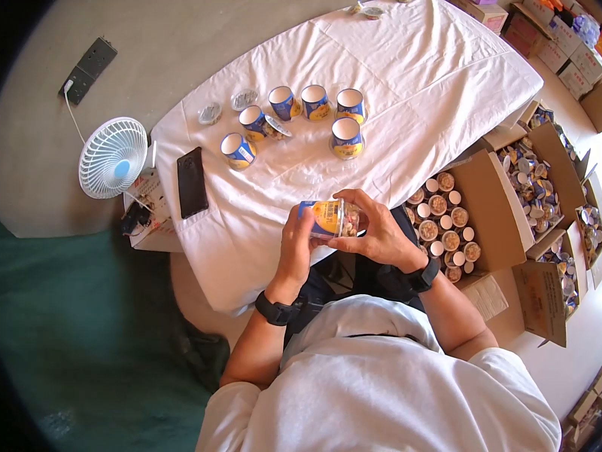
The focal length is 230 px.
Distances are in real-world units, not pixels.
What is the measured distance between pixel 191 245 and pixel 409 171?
1.506 feet

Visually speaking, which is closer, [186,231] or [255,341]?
[255,341]

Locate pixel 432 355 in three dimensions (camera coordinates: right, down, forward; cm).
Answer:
(15.3, 15.7, 21.3)

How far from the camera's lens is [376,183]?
1.292ft

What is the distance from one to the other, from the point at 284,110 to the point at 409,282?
394 millimetres

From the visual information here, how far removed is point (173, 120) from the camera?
550 mm

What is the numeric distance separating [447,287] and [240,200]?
39.6 centimetres

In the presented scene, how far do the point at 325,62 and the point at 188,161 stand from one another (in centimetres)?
41.2

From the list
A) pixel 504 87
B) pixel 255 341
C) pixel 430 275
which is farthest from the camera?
pixel 504 87

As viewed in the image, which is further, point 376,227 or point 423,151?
point 423,151

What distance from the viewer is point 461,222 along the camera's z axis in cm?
64.8

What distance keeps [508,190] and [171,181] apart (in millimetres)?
1013

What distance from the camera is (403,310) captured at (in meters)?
0.389

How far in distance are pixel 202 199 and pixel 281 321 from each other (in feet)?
1.006

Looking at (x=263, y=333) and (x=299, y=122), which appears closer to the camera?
(x=263, y=333)

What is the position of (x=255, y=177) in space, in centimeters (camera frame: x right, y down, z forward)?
(-9.2, -9.7, 44.9)

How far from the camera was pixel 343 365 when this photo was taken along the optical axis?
0.801 ft

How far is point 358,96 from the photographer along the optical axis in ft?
1.216

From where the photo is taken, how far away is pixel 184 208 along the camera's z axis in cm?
47.5

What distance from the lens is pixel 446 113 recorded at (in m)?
0.382

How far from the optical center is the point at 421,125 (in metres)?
0.392

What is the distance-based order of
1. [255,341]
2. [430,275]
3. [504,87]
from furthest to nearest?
[504,87], [255,341], [430,275]

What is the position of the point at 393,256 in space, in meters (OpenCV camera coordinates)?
(0.122, 0.041, 0.289)
